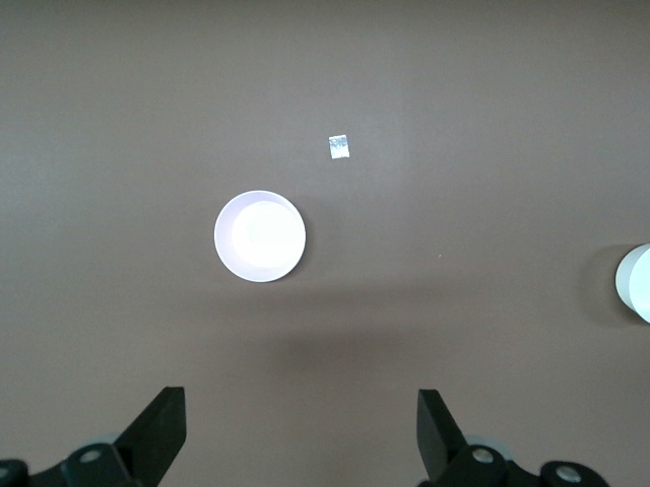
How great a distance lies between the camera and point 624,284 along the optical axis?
51.8cm

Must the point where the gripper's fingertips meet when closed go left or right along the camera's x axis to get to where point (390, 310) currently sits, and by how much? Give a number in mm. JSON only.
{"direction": "right", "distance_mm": 98}

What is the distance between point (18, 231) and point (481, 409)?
0.714m

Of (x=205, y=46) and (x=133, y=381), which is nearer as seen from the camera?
(x=205, y=46)

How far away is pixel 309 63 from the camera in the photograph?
0.521 m

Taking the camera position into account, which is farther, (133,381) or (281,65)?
(133,381)

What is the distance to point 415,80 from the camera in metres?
0.520

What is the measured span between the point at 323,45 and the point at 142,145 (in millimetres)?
281

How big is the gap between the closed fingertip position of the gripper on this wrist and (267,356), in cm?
42.3

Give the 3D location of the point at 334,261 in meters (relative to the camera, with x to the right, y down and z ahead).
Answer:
(0.009, 0.019, 0.551)

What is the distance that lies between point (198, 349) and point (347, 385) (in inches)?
8.78

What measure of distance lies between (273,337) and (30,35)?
0.527 meters

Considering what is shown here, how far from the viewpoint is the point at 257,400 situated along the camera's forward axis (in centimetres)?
57.7

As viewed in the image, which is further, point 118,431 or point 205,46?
point 118,431

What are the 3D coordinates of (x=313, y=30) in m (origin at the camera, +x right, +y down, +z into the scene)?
(-0.020, -0.287, 0.516)

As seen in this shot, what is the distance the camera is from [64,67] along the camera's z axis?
0.530 meters

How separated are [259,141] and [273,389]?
35.4 cm

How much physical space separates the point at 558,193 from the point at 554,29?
21.2cm

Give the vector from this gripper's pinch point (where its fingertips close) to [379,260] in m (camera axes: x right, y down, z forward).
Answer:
(0.081, -0.045, 0.384)

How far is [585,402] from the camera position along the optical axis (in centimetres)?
56.2

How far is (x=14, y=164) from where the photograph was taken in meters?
0.547

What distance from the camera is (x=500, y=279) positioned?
0.546m

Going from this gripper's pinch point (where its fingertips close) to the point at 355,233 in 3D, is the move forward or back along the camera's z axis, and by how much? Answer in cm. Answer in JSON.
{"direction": "forward", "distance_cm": 38.2}

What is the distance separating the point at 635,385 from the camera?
1.831ft

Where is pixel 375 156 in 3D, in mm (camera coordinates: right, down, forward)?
(64, -123, 533)
